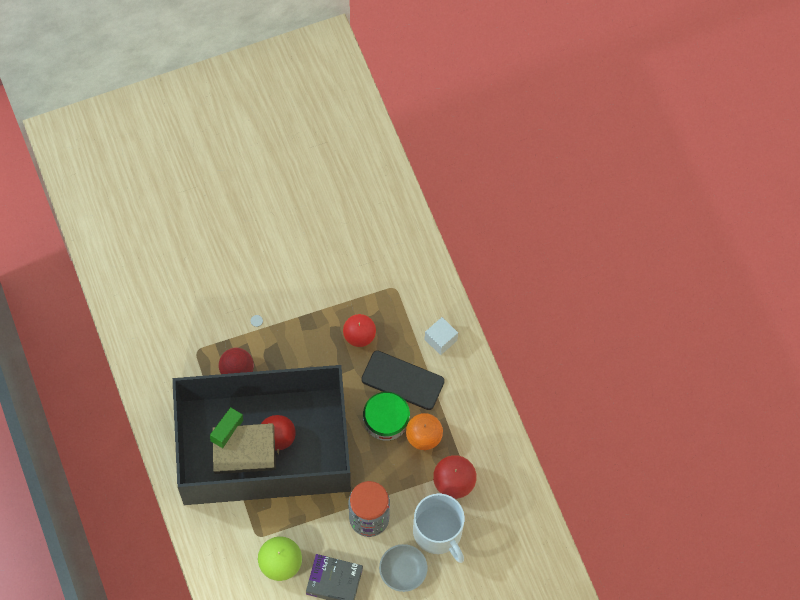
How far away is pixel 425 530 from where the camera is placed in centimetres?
332.4

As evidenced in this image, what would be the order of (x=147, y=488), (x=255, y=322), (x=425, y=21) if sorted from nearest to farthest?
(x=255, y=322), (x=147, y=488), (x=425, y=21)

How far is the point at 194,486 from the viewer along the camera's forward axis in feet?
10.60

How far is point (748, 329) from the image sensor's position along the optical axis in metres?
4.23

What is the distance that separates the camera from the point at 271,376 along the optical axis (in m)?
3.32

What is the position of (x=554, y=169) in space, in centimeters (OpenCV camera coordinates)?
(36.2, -30.6, 436.5)

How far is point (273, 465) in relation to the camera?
327.8cm

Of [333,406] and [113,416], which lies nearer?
[333,406]

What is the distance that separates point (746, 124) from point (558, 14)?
0.53 metres

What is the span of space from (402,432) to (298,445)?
0.19m

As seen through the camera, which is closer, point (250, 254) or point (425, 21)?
point (250, 254)

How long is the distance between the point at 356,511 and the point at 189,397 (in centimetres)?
40.2

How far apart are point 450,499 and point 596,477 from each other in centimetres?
89.0

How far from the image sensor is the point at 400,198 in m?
3.56

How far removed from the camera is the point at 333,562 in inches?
128.90

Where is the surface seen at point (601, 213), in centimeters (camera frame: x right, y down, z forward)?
(46.7, -20.1, 432.5)

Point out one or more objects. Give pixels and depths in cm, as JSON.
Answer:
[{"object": "box", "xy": [333, 579], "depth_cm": 326.3}, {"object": "block", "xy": [226, 427], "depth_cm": 328.2}]

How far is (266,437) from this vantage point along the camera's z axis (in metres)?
3.29
